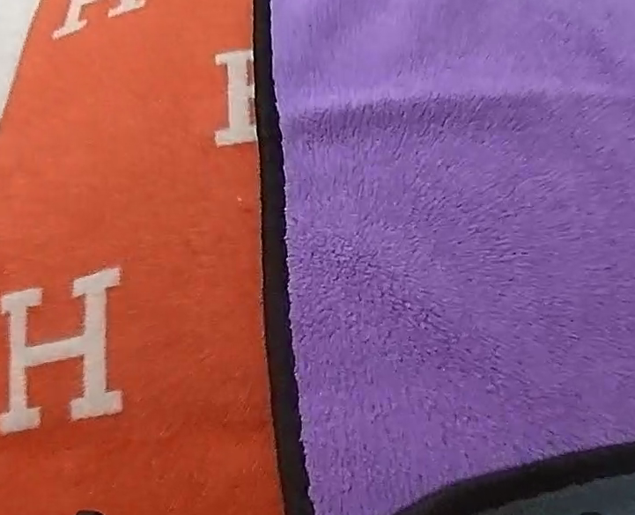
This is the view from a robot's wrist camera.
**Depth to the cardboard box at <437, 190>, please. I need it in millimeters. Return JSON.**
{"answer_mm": null}

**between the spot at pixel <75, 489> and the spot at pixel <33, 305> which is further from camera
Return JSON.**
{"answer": "spot at pixel <33, 305>"}

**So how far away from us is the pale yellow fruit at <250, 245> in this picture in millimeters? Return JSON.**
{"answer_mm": null}

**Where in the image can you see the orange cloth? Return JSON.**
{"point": [126, 192]}

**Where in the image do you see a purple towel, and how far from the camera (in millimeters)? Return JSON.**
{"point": [557, 165], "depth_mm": 157}

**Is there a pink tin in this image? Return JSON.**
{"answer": false}

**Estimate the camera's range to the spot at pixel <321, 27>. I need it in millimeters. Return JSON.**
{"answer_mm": 189}

